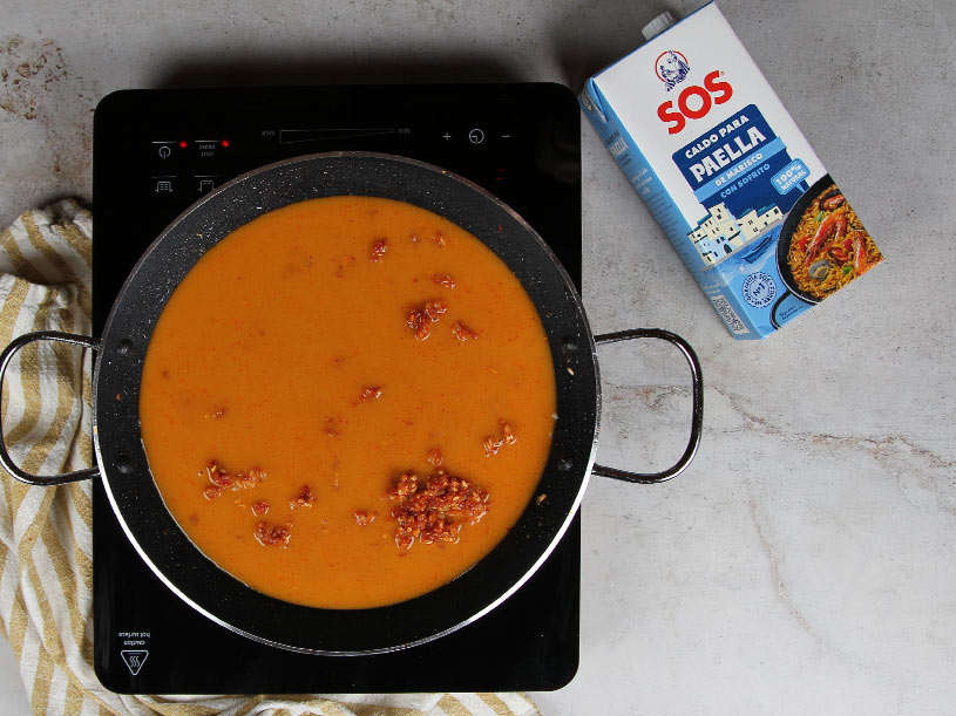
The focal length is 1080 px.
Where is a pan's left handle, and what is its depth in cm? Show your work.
Pixel: (692, 410)
Endpoints: (659, 482), (668, 331)
Span in pixels = √((668 − 659)² + (482 − 331)²) = 151 px
Real span ≈ 8.4 cm
Depth = focal length × real span / span in pixels = 1080 × 8.4 / 151 = 60.1 cm
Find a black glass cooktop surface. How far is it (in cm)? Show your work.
Pixel: (198, 163)
Endpoints: (312, 691), (333, 88)
Span in pixels = √((333 − 312)² + (691 − 88)²) = 603 px
Real span ≈ 37.0 cm
Depth = focal length × real span / span in pixels = 1080 × 37.0 / 603 = 66.3 cm
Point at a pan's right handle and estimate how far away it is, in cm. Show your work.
Pixel: (0, 393)
Endpoints: (27, 483), (35, 331)
Span in pixels = √((35 − 27)² + (483 − 331)²) = 152 px
Real span ≈ 8.5 cm
Depth = focal length × real span / span in pixels = 1080 × 8.5 / 152 = 60.4 cm
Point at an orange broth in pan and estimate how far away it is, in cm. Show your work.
Pixel: (347, 402)
Endpoints: (182, 526), (516, 279)
Span in pixels = √((516 − 182)² + (526 − 279)²) = 415 px
Real span ≈ 23.3 cm
Depth = focal length × real span / span in pixels = 1080 × 23.3 / 415 = 60.6 cm
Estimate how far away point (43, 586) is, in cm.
68.9
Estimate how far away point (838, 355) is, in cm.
71.6
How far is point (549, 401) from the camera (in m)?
0.606
